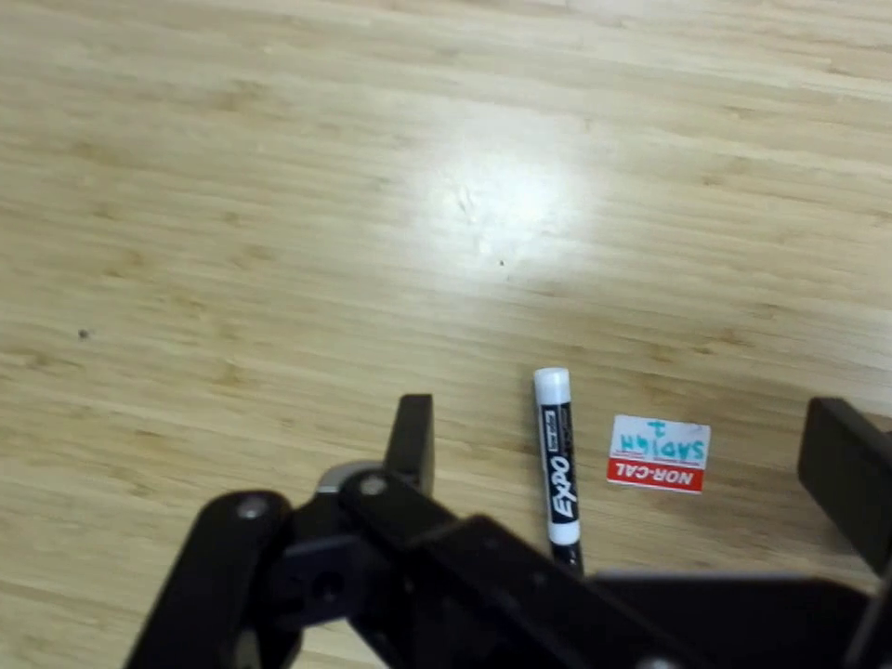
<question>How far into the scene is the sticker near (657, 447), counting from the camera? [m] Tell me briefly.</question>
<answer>From where the picture was taken, the sticker near (657, 447) is about 0.364 m away.</answer>
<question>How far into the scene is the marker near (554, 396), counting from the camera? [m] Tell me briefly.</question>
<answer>From where the picture was taken, the marker near (554, 396) is about 0.345 m away.</answer>
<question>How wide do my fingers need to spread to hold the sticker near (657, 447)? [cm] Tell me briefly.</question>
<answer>The sticker near (657, 447) is approximately 5.1 cm in width.</answer>
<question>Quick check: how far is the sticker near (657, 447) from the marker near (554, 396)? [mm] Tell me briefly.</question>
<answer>As the crow flies, the sticker near (657, 447) to the marker near (554, 396) is 67 mm.</answer>
